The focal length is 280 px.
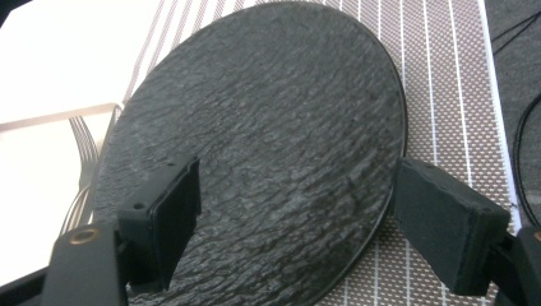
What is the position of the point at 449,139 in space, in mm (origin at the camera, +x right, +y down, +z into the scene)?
(86, -6, 132)

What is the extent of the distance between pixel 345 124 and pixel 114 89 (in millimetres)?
260

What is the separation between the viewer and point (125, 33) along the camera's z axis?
1.084ft

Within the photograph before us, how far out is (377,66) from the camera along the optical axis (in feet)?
0.454

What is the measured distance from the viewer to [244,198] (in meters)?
0.158

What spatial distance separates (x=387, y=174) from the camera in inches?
4.59

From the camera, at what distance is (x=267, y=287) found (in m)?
0.125

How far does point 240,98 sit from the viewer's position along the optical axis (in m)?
0.188

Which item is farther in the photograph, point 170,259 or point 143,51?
point 143,51

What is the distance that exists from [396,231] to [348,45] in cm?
10.1

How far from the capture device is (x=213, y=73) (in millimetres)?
207

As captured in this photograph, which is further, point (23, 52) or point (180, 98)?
point (23, 52)

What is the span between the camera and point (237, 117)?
183mm

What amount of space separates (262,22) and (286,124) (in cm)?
8.3

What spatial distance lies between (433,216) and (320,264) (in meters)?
0.056

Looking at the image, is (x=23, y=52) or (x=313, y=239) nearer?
(x=313, y=239)

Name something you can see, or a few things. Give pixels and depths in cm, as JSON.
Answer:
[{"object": "black plate", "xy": [268, 145], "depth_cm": 16.4}]

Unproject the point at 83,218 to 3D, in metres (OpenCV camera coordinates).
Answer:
(-0.152, 0.054, 0.225)
